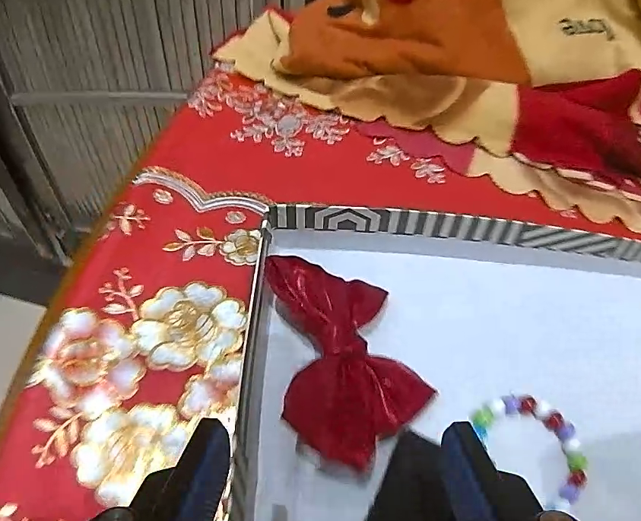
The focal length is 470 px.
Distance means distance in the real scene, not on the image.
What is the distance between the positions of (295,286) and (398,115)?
19.6cm

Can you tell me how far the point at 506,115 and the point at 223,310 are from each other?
0.258 meters

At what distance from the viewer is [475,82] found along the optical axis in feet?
1.159

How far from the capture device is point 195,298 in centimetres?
26.0

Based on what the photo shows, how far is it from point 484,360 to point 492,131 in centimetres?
19.1

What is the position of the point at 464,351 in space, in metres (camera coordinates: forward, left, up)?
(0.242, -0.078, -0.048)

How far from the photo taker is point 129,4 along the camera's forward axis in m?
0.622

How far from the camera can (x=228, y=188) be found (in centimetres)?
31.4

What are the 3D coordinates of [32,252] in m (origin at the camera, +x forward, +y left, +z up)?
(1.256, 0.889, 0.050)

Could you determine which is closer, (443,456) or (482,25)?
(443,456)

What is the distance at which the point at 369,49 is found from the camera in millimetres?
380

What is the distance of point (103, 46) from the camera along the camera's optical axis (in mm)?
694

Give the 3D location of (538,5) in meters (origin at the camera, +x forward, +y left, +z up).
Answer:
(0.349, -0.193, 0.239)

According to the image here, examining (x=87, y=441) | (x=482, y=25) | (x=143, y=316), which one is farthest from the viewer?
(x=482, y=25)

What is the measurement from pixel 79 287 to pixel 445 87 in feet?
0.999

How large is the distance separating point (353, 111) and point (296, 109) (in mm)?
47

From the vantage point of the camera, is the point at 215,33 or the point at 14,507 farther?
the point at 215,33

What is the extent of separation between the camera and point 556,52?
35.8cm

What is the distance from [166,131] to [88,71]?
1.894 feet

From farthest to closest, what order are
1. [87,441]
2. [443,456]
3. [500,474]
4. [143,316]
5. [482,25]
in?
[482,25] → [143,316] → [87,441] → [443,456] → [500,474]

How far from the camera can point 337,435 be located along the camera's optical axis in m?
0.183

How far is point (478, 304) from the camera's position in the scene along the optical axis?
0.259 meters
